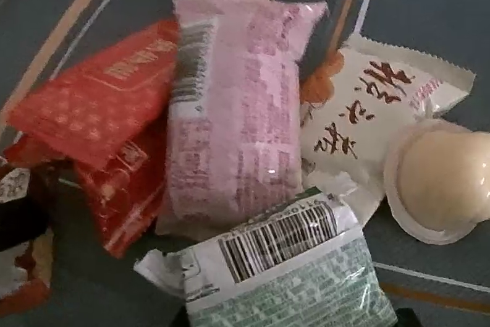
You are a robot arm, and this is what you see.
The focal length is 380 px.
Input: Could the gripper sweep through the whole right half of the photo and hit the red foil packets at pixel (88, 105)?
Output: no
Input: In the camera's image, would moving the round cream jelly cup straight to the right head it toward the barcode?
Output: no
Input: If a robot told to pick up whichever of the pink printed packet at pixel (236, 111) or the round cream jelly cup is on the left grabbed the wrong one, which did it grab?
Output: the round cream jelly cup
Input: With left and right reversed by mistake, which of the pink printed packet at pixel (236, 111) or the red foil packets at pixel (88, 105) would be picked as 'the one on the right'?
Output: the red foil packets
